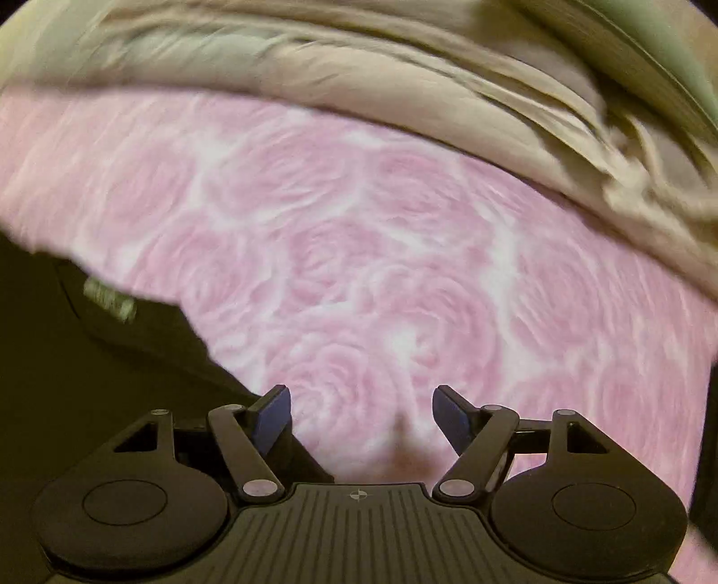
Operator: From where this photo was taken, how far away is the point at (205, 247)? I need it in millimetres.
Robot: 208
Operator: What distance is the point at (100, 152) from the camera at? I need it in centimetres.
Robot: 23.2
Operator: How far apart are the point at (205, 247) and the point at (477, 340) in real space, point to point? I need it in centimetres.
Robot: 19.0
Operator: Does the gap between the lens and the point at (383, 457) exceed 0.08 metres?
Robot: yes
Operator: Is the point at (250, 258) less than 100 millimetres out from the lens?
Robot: no
